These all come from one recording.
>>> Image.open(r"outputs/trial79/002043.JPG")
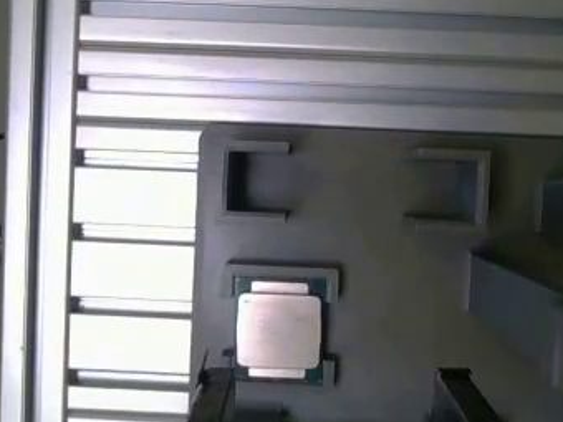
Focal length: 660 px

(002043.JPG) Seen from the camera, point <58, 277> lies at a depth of 352 mm.
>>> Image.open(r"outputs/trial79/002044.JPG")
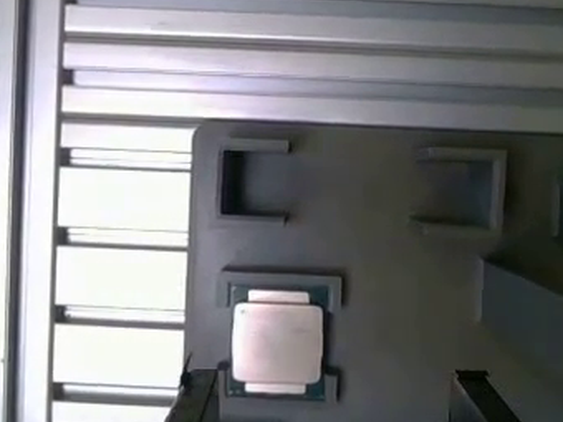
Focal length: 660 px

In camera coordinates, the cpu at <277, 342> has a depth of 307 mm.
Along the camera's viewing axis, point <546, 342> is 227 mm out.
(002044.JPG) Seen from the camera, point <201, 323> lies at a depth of 322 mm.
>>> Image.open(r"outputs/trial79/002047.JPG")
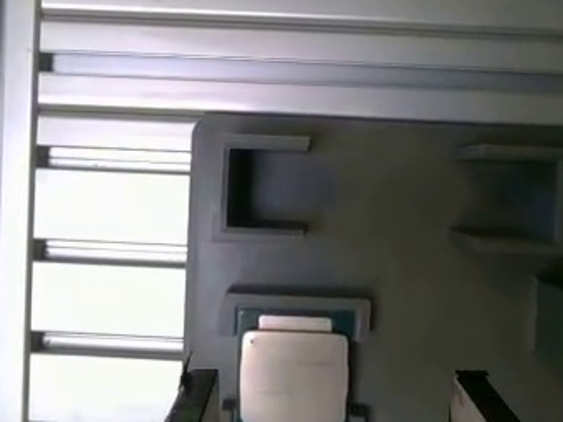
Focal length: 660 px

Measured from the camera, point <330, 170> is 267 mm away.
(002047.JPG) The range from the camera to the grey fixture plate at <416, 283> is 270 mm.
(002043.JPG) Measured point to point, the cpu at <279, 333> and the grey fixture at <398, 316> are 64 mm apart.
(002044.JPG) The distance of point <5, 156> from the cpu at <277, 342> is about 162 mm.
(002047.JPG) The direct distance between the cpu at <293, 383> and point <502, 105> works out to 142 mm.
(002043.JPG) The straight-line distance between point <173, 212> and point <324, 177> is 82 mm.
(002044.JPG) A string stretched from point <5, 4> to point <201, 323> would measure 184 mm.
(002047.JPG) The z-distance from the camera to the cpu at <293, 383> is 257 mm.
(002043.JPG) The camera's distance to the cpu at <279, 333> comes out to 330 mm.
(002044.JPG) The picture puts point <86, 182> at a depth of 326 mm.
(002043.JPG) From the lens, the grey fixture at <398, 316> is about 344 mm away.
